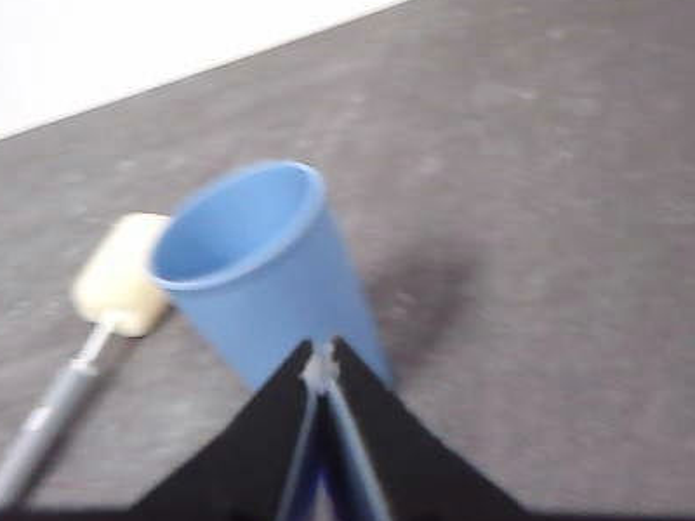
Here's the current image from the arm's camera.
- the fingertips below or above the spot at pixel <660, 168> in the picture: Below.
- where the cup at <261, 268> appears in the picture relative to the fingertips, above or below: Above.
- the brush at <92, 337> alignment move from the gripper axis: 14.0 centimeters left / 17.6 centimeters down.
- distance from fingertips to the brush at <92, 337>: 37.8 centimeters.
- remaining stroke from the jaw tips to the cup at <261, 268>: 14.8 centimeters.
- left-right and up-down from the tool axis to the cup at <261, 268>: 2.2 centimeters left / 5.4 centimeters down.
